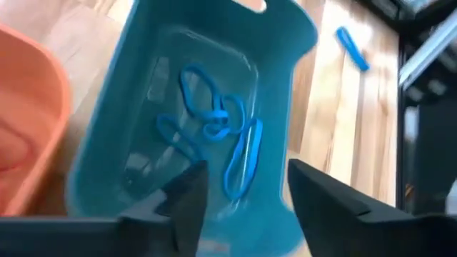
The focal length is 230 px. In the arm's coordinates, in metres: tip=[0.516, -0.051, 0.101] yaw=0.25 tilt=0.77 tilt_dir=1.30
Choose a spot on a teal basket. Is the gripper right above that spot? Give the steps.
Teal basket: pixel (248, 45)
Where the gripper would land: (188, 184)
Gap right in the picture ≈ 0.052 m
Gap up in the picture ≈ 0.146 m
Picture right, in the arm's axes = (cos(yaw), sin(yaw)) = (cos(0.25), sin(0.25)) = (0.969, 0.247)
Picture up, in the arm's axes = (-sin(yaw), cos(yaw)) = (-0.247, 0.969)
Move = gap right × picture right + gap up × picture up = 0.052 × (0.969, 0.247) + 0.146 × (-0.247, 0.969) = (0.014, 0.154) m
Goal = tip + move = (0.516, -0.051) + (0.014, 0.154) = (0.530, 0.103) m
Distance to move = √(0.014² + 0.154²) = 0.155 m
Lined up (within 0.02 m)? 0.155 ≥ 0.02, so no
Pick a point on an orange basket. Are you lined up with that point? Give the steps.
Orange basket: pixel (33, 81)
Where the gripper would land: (188, 184)
Gap right in the picture ≈ -0.111 m
Gap up in the picture ≈ 0.057 m
Picture right, in the arm's axes = (cos(yaw), sin(yaw)) = (cos(0.25), sin(0.25)) = (0.969, 0.247)
Picture up, in the arm's axes = (-sin(yaw), cos(yaw)) = (-0.247, 0.969)
Move = gap right × picture right + gap up × picture up = -0.111 × (0.969, 0.247) + 0.057 × (-0.247, 0.969) = (-0.122, 0.028) m
Goal = tip + move = (0.516, -0.051) + (-0.122, 0.028) = (0.394, -0.023) m
Distance to move = √((-0.122)² + 0.028²) = 0.125 m
Lined up (within 0.02 m)? 0.125 ≥ 0.02, so no
